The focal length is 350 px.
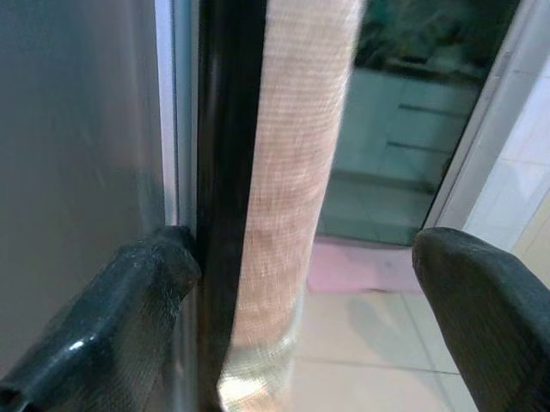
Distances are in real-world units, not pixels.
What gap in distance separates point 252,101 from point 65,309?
0.053m

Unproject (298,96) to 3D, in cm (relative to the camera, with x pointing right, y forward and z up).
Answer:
(0.4, 7.6, 2.4)

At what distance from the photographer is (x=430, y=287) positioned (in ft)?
0.299

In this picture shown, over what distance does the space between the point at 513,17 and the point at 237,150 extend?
127.9cm

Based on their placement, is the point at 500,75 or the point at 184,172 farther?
the point at 500,75

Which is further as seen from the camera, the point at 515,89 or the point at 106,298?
the point at 515,89

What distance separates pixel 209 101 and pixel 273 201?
0.030 meters

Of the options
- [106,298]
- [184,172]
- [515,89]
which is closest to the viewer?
[106,298]

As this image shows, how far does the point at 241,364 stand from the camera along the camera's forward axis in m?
0.112

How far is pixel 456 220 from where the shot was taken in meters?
1.199

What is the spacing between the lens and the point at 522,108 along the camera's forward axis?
3.242ft

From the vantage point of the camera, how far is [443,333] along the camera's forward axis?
0.086 meters

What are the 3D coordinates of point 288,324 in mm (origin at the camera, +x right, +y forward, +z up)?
(3, 118, -39)

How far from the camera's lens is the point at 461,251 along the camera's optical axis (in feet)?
0.262

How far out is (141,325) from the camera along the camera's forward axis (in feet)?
0.217

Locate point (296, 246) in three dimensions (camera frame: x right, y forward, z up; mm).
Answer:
(5, 103, -11)

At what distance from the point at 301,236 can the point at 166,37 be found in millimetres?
61

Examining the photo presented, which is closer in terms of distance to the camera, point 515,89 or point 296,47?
point 296,47

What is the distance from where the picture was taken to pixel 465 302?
7.5 centimetres

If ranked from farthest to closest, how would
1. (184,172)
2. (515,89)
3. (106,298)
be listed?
(515,89) → (184,172) → (106,298)

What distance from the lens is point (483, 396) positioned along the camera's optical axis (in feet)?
0.228

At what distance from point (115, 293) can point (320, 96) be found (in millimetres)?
58

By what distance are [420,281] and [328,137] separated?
0.157 feet
